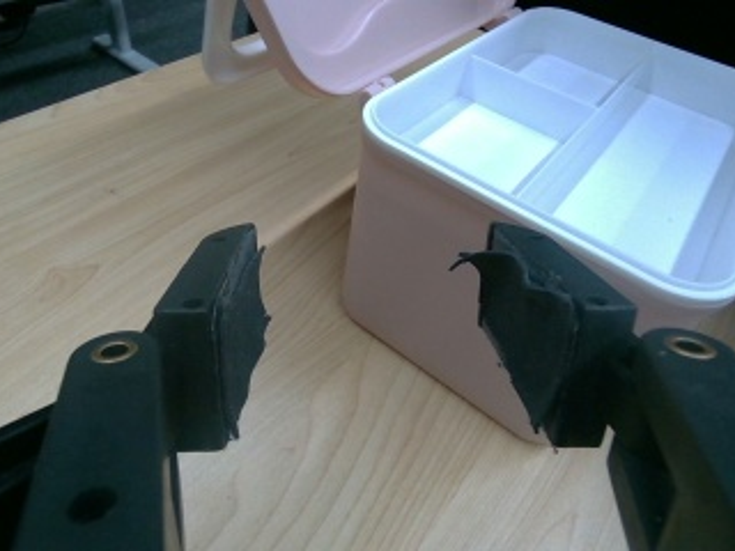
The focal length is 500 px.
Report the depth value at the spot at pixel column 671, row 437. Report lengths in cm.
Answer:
about 6 centimeters
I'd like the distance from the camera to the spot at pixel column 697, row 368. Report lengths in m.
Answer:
about 0.07 meters
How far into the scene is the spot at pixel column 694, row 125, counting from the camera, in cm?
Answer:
about 30 centimeters
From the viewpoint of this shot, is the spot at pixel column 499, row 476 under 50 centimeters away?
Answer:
yes
